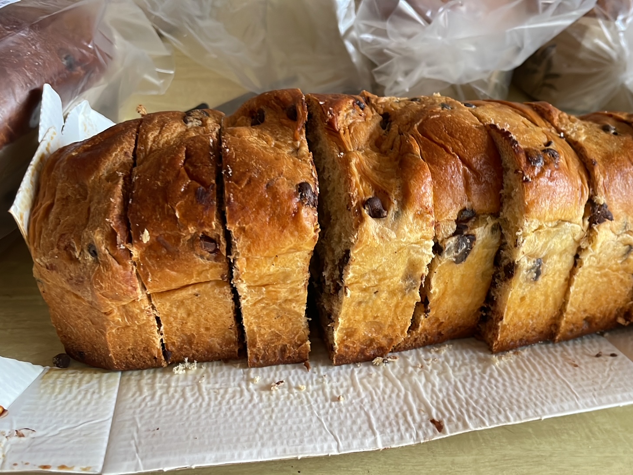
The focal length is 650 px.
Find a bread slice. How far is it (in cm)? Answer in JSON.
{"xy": [270, 223], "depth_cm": 22.2}
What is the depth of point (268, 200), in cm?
22.2
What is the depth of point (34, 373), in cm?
23.7
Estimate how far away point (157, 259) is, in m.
0.222
